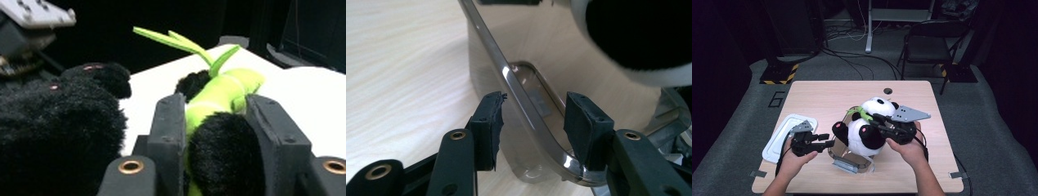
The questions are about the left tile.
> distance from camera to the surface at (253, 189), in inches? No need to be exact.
3 inches, roughly.
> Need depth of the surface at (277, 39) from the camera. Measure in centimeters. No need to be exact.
Around 190 centimeters.
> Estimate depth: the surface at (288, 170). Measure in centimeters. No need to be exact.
I'd estimate 7 centimeters.
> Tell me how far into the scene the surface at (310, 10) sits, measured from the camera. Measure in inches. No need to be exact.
Somewhere near 67 inches.
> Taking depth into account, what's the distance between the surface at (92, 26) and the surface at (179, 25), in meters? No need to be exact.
Approximately 0.50 meters.
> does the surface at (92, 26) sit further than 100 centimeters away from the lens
yep
